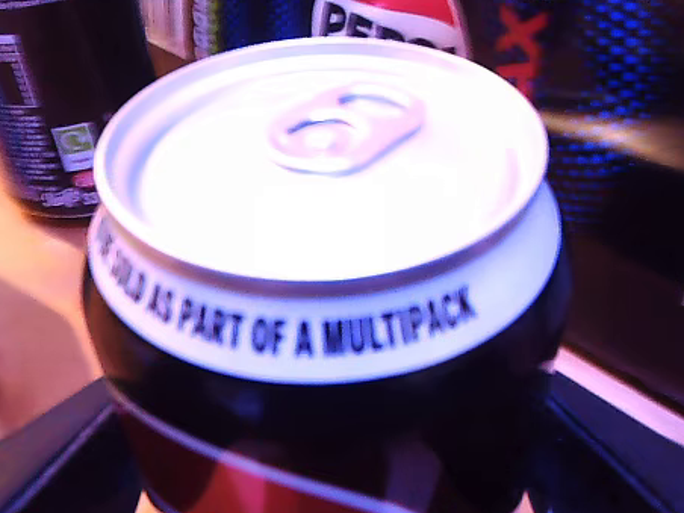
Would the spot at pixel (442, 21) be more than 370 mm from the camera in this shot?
no

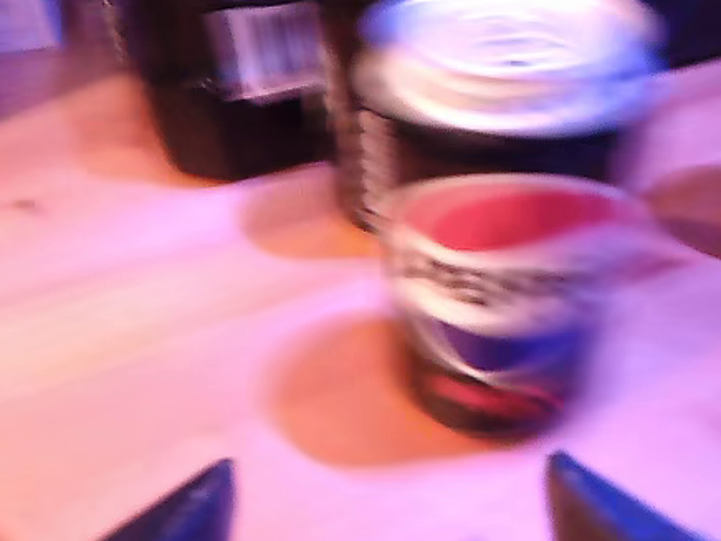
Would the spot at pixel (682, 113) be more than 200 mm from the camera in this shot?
yes

